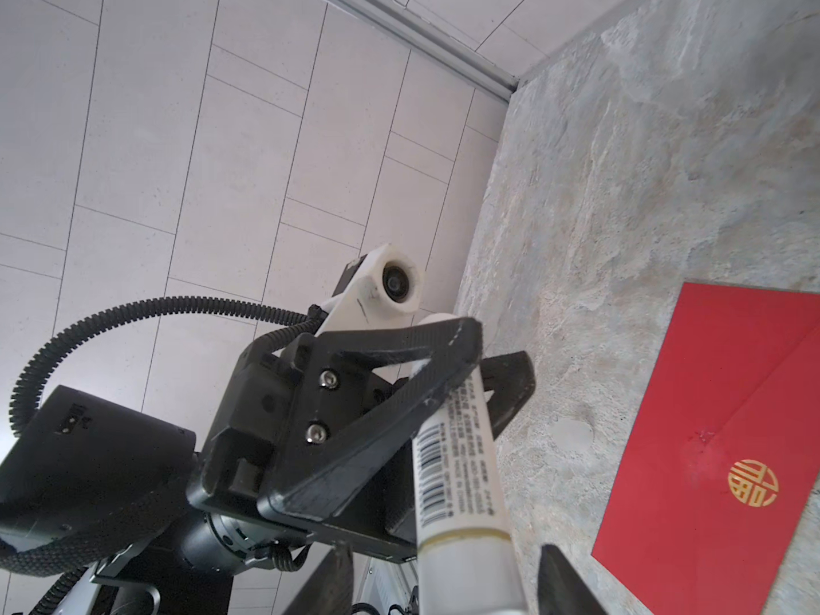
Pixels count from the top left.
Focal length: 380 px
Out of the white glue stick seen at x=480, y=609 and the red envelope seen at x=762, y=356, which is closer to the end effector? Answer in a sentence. The white glue stick is nearer.
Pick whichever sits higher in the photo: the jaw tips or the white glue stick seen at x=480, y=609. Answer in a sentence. In the photo, the jaw tips appear higher than the white glue stick seen at x=480, y=609.
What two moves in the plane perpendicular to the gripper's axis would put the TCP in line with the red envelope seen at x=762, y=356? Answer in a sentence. It's 21.0 cm to the right and 2.7 cm down in the gripper's frame.
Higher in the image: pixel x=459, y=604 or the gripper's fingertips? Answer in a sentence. The gripper's fingertips are higher in the image.
